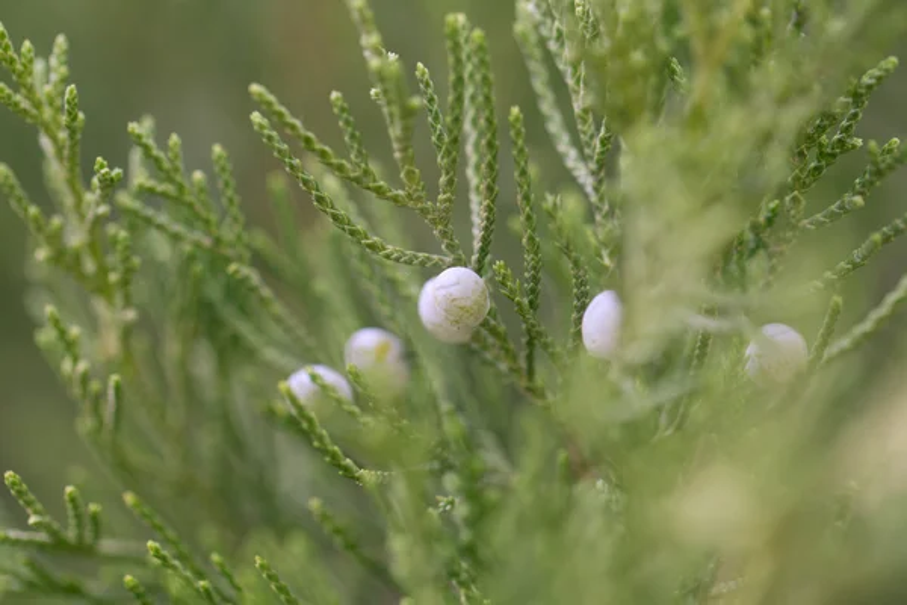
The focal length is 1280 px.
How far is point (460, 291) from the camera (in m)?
0.120
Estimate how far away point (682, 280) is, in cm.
10.6
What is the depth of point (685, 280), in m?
0.106
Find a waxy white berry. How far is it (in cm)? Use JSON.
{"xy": [454, 304], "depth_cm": 12.1}
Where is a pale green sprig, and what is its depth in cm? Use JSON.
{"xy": [482, 150], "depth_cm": 12.4}
